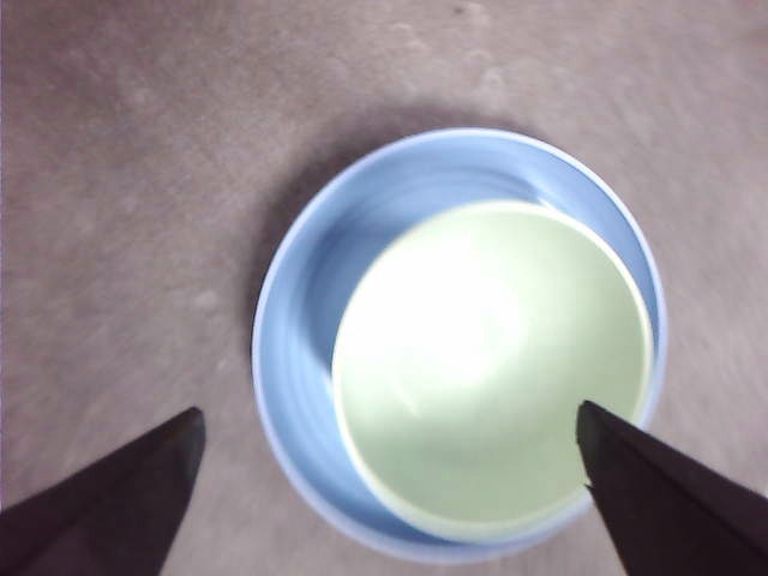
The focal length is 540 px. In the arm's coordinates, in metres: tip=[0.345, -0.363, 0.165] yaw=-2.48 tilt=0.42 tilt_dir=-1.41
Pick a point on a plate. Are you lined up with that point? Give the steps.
Plate: at (300, 348)
Spot straight below the gripper: (346, 366)
Gap right in the image ≈ -0.015 m
Gap up in the image ≈ 0.003 m
Image right, in the arm's axes = (cos(yaw), sin(yaw)) = (cos(-2.48), sin(-2.48)) = (-0.789, -0.614)
Image up, in the arm's axes = (-sin(yaw), cos(yaw)) = (0.614, -0.789)
Move = gap right × image right + gap up × image up = -0.015 × (-0.789, -0.614) + 0.003 × (0.614, -0.789) = (0.014, 0.007) m
Target = tip + move = (0.345, -0.363) + (0.014, 0.007) = (0.359, -0.356) m
Distance to move = √(0.014² + 0.007²) = 0.016 m
Lined up (within 0.02 m)? 0.016 < 0.02, so yes
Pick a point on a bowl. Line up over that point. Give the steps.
Bowl: at (492, 360)
Spot straight below the gripper: (346, 366)
Gap right in the image ≈ 0.081 m
Gap up in the image ≈ -0.006 m
Image right, in the arm's axes = (cos(yaw), sin(yaw)) = (cos(-2.48), sin(-2.48)) = (-0.789, -0.614)
Image up, in the arm's axes = (-sin(yaw), cos(yaw)) = (0.614, -0.789)
Move = gap right × image right + gap up × image up = 0.081 × (-0.789, -0.614) + (-0.006) × (0.614, -0.789) = (-0.068, -0.045) m
Target = tip + move = (0.345, -0.363) + (-0.068, -0.045) = (0.277, -0.408) m
Distance to move = √((-0.068)² + (-0.045)²) = 0.082 m
Lined up already (within 0.02 m)? 0.082 ≥ 0.02, so no
